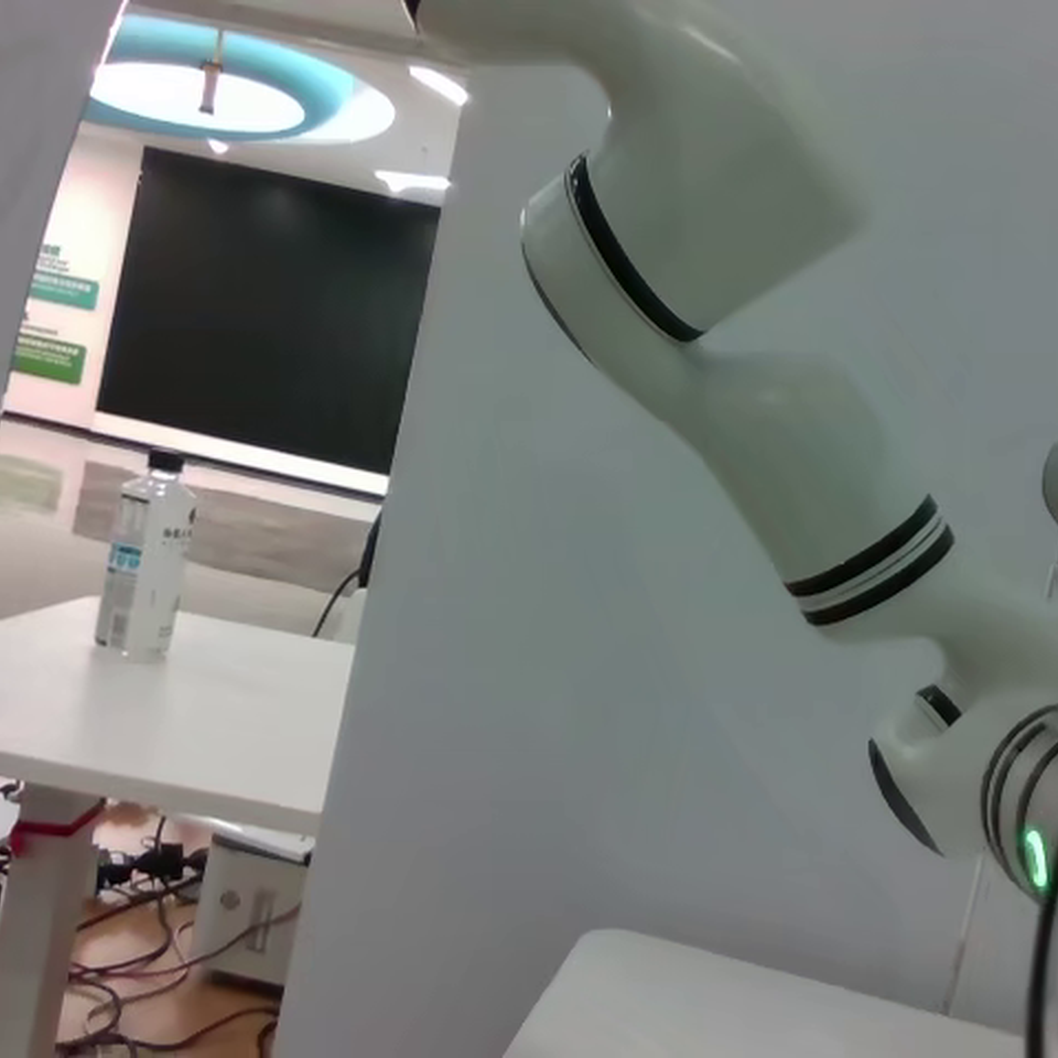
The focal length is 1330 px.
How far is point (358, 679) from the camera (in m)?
0.73
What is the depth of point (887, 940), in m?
0.75
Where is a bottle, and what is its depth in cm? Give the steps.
Location: (153, 534)
Edge pixels: (129, 655), (167, 453)
Span in the image = √((167 - 129)² + (655 - 453)²) = 206 px
Real span ≈ 16.5 cm
Depth = focal length × real span / span in the image = 1330 × 16.5 / 206 = 106.5 cm
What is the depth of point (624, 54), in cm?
37.5
